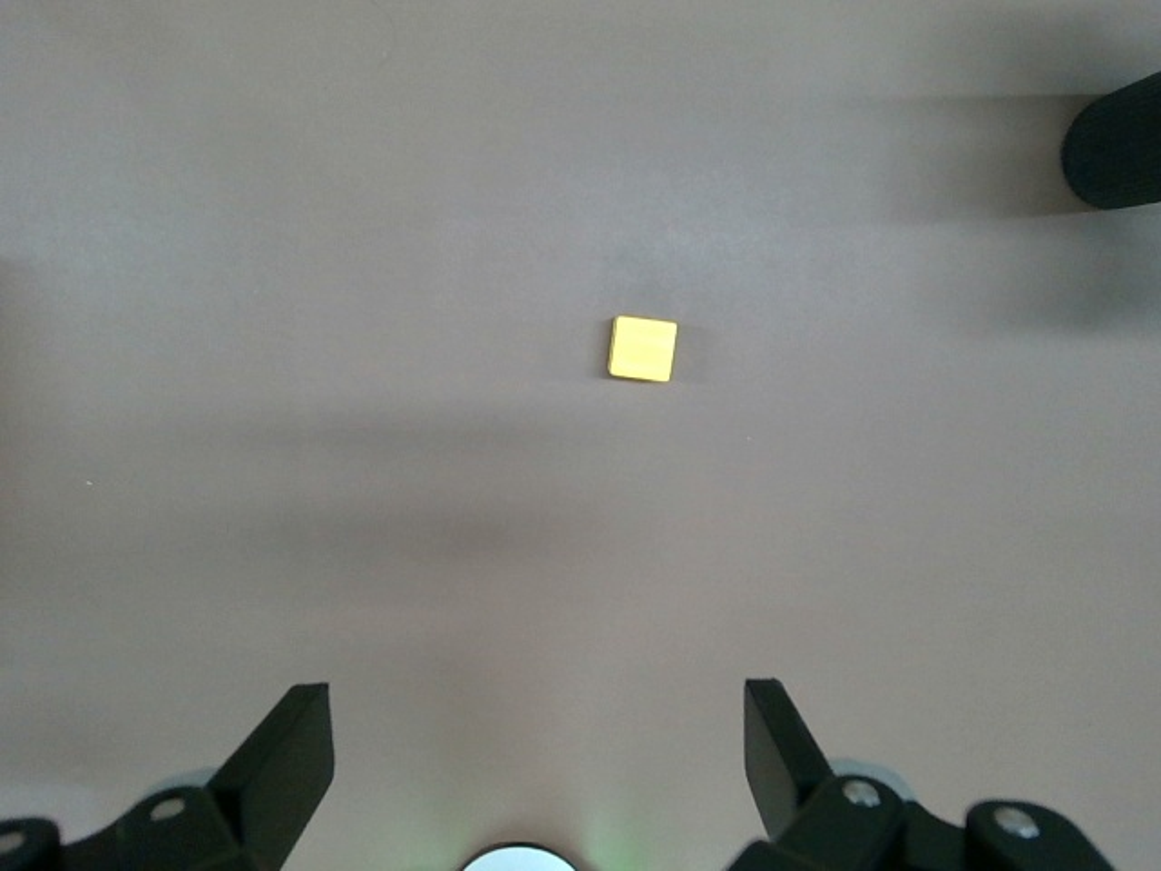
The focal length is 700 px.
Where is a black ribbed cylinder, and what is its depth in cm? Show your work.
Location: (1111, 155)
Edges: (1111, 95), (1111, 207)
Span in the image = 207 − 95 = 112 px
Actual span ≈ 8.6 cm
Distance = focal length × actual span / span in the image = 700 × 8.6 / 112 = 53.8 cm
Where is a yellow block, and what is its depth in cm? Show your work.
Location: (643, 340)
Edges: (612, 345), (673, 353)
Span in the image = √((673 − 612)² + (353 − 345)²) = 62 px
Actual span ≈ 5.1 cm
Distance = focal length × actual span / span in the image = 700 × 5.1 / 62 = 57.6 cm
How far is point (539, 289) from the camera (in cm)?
62.4
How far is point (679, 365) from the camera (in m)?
0.635
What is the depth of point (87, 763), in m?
0.709
